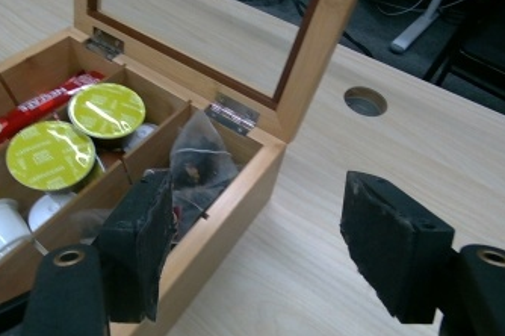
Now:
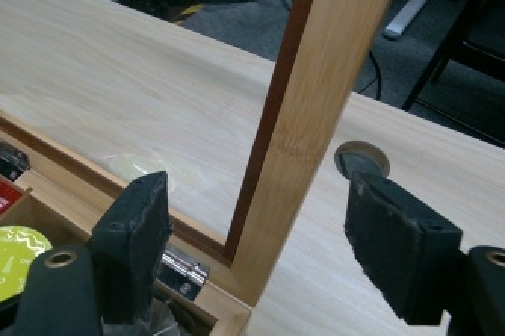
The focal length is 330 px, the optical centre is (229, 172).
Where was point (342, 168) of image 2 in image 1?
[349, 106]
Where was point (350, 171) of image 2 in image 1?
[355, 109]
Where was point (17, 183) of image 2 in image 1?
[115, 61]
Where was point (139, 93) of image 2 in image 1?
[188, 37]
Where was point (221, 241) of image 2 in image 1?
[270, 94]
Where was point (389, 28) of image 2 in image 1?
[395, 42]
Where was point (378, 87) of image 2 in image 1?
hidden
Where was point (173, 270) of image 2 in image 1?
[231, 121]
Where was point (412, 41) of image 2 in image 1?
[415, 57]
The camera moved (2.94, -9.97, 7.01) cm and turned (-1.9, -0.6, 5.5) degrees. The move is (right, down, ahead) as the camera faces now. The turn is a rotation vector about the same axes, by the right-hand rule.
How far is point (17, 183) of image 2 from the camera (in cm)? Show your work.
Same point in image 1: (115, 61)
Lens distortion: small
With the camera's turn undone = (115, 61) rotated by (1.9, 0.6, -5.5) degrees = (107, 61)
Parallax in y = 61 - 183 = -122 px
Pixels from centre = 61 - 172 = -111 px
Depth = (focal length * move down - pixels from centre * move ahead) / parallax = (330 * (-9.97) - (-111) * 7.01) / (-122) = (-3290.1 - (-778.11)) / (-122) = -2511.99 / (-122) = 20.6 cm
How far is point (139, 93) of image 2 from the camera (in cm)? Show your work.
Same point in image 1: (188, 37)
Lens distortion: small
With the camera's turn undone = (188, 37) rotated by (1.9, 0.6, -5.5) degrees = (178, 29)
Parallax in y = 29 - 93 = -64 px
Pixels from centre = 29 - 172 = -143 px
Depth = (focal length * move down - pixels from centre * move ahead) / parallax = (330 * (-9.97) - (-143) * 7.01) / (-64) = (-3290.1 - (-1002.43)) / (-64) = -2287.67 / (-64) = 35.7 cm
